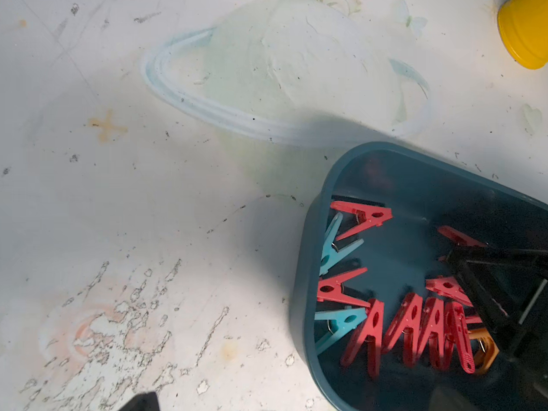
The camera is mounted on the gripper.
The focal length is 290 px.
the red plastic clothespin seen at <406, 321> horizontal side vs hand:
right
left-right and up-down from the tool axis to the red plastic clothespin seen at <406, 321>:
right: 91 mm; down: 85 mm
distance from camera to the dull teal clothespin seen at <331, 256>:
228 mm
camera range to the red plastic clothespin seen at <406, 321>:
239 mm
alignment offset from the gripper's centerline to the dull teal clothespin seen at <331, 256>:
right: 28 mm; down: 34 mm
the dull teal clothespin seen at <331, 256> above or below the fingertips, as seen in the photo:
above
